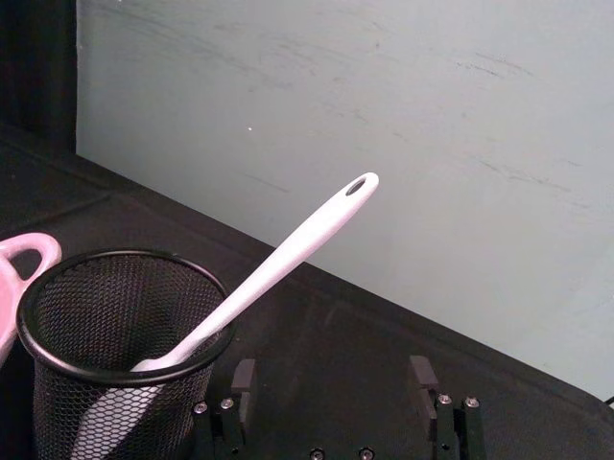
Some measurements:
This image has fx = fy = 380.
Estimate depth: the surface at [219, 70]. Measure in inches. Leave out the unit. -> 27.5
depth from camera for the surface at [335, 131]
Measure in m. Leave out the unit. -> 0.675
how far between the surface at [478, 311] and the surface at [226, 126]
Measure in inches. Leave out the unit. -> 23.7
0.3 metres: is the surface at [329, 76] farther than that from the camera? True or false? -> True.
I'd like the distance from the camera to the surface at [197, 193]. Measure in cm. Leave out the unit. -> 81.2
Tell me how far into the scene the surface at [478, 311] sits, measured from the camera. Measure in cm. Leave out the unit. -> 72.0
